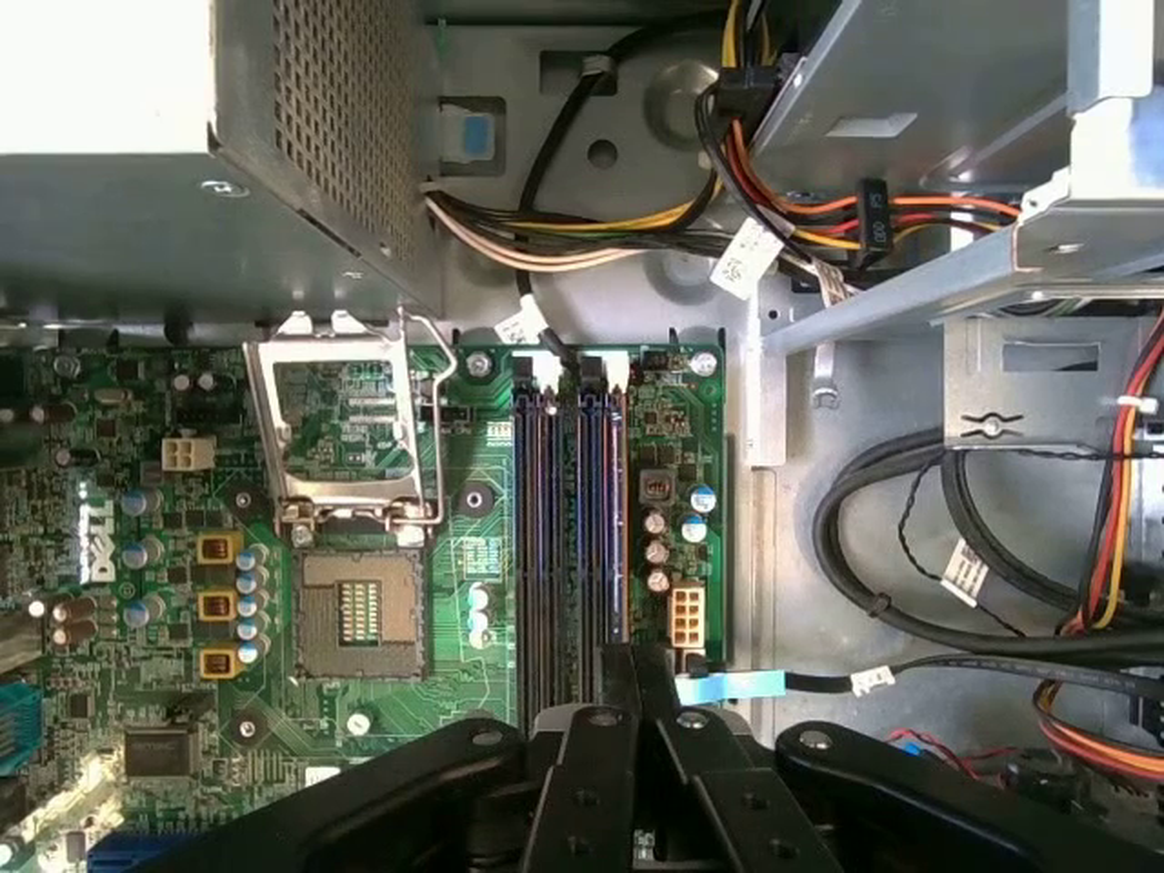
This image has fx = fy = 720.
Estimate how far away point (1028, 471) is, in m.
0.245
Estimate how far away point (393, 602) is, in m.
0.231
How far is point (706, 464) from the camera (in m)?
0.233
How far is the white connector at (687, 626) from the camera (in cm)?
23.2
